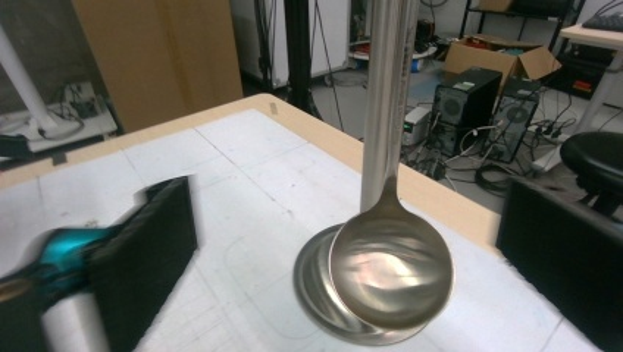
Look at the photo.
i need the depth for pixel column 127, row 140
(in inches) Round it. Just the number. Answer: 24
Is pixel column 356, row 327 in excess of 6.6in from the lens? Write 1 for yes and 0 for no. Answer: 1
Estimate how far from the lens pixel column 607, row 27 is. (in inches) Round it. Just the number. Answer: 43
